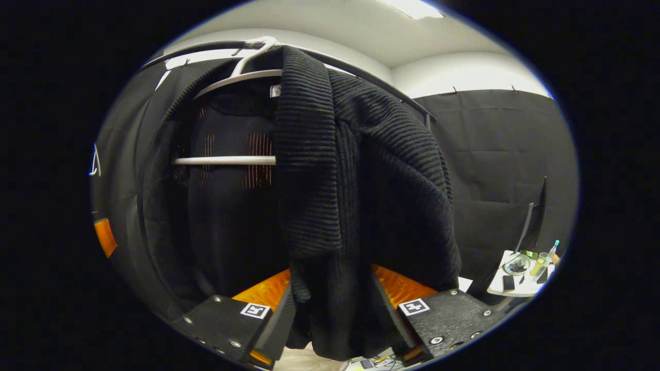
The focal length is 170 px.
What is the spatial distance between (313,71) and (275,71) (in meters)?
0.062

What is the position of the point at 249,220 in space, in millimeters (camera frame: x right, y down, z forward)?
(-76, 33, 137)

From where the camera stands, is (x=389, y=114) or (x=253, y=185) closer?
(x=389, y=114)

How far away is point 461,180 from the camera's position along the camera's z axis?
112.0cm

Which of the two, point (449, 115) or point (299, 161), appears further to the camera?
point (449, 115)

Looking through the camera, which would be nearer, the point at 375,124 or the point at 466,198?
the point at 375,124

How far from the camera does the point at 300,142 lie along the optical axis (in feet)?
0.264

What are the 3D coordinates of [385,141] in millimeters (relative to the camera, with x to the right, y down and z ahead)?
(32, -32, 89)

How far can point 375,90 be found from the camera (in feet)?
0.322

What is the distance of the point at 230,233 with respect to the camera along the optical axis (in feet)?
0.440

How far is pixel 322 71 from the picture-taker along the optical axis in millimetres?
86

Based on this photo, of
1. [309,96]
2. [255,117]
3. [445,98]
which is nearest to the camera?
[309,96]

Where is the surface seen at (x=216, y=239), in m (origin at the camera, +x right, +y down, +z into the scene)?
(-0.117, 0.058, 0.131)

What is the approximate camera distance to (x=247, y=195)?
0.135 metres

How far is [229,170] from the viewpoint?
0.429 feet

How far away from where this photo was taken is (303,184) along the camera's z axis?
0.086 metres

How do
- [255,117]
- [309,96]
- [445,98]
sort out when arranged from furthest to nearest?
[445,98] → [255,117] → [309,96]

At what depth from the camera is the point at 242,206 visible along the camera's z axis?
5.33 inches

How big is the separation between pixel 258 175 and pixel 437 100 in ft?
6.017

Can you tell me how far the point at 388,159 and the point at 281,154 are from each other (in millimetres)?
59

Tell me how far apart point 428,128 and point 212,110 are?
0.440 m

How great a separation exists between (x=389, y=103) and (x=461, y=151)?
1502mm

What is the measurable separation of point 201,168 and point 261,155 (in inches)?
2.72
